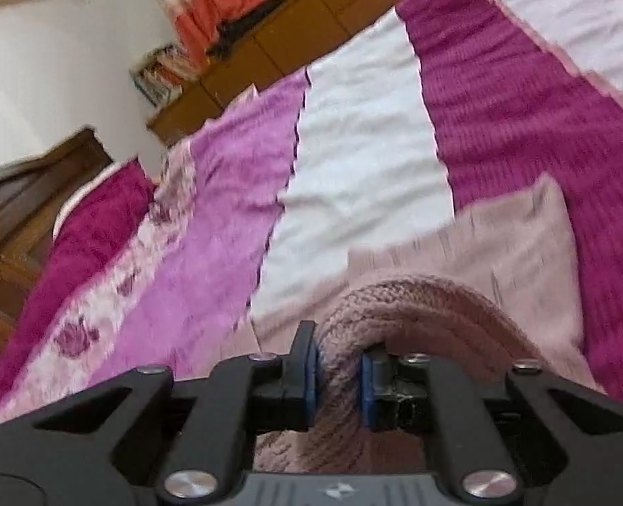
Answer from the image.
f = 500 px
| nearest pick (the spot at 163,358, the spot at 319,266) | the spot at 319,266 |
| nearest pick (the spot at 188,13, the spot at 105,312) | the spot at 105,312 |
| nearest pick (the spot at 402,26, the spot at 307,377) | the spot at 307,377 |
